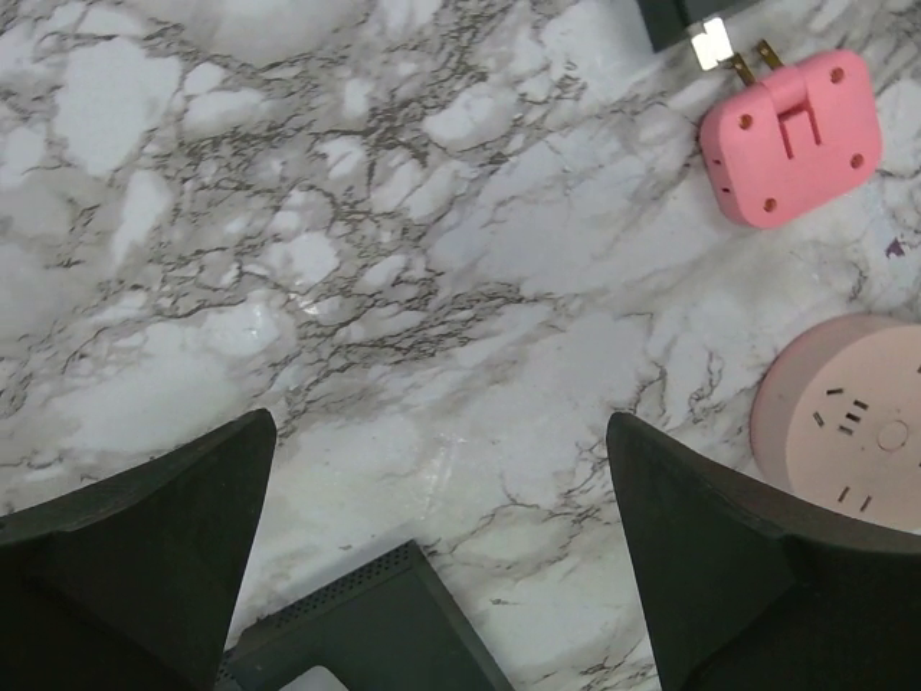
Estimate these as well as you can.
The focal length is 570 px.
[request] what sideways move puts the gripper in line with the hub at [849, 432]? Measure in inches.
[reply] right: 7.0
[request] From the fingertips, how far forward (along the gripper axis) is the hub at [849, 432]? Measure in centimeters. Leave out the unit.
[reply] 5.0
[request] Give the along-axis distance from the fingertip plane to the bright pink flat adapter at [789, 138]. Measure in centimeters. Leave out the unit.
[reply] 13.1
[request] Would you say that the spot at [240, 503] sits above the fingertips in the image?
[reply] no
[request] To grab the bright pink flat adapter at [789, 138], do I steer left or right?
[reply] right
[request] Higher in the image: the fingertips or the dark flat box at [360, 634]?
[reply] the fingertips
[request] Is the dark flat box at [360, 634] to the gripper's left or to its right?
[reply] left
